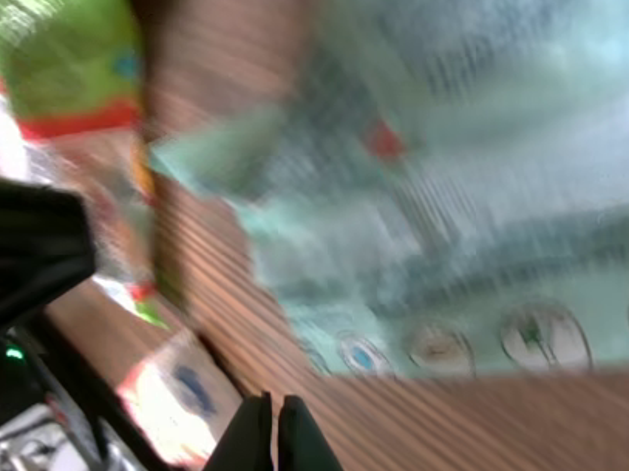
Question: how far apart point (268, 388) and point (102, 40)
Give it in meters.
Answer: 0.139 meters

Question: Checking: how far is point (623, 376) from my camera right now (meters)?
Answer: 0.101 meters

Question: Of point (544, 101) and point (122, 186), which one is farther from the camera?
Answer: point (122, 186)

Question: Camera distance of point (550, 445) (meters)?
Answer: 0.120 meters

